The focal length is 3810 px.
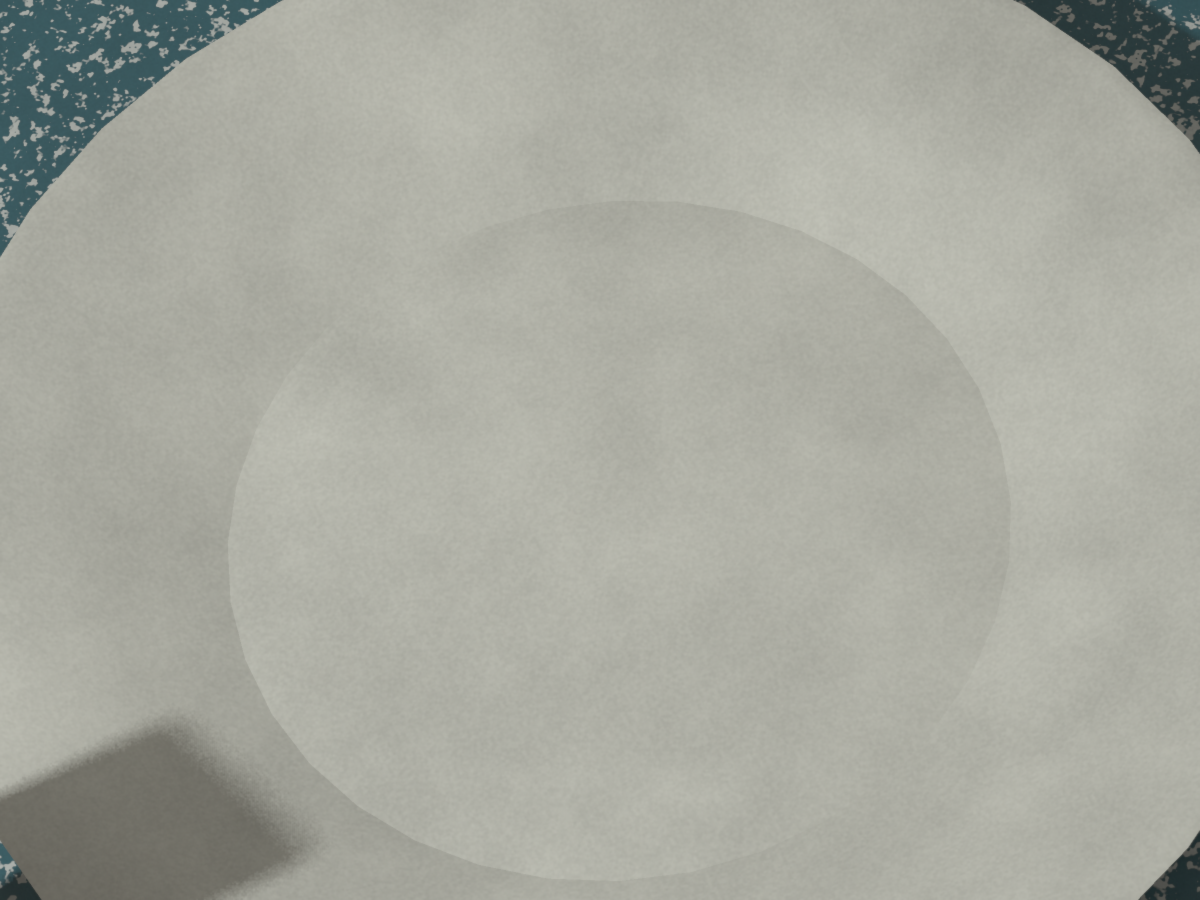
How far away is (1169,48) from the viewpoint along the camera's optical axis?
663 millimetres

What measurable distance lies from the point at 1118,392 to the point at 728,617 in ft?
0.240

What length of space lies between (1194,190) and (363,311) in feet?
0.461

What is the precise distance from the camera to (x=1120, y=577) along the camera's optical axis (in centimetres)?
59.7

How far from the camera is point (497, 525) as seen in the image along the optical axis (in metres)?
0.621

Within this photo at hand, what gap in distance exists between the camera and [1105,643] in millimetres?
591

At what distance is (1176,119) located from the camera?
2.150ft

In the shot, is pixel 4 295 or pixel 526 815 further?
pixel 4 295

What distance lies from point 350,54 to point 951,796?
0.563 feet

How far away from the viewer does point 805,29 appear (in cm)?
65.2

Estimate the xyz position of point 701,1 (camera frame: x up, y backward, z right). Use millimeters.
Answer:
(77, -656, 18)

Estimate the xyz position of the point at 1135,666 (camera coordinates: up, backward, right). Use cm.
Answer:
(-3.3, -58.6, 8.2)

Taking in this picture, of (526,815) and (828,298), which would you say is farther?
(828,298)

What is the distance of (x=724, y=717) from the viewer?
599mm

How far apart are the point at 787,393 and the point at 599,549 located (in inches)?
1.65

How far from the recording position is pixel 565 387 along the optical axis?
63.4 cm

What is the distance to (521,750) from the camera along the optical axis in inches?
23.59

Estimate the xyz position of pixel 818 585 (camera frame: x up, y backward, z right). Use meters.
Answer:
(-0.022, -0.610, 0.035)

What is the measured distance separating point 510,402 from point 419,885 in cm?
9.0

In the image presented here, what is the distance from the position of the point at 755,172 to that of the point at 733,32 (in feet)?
0.082
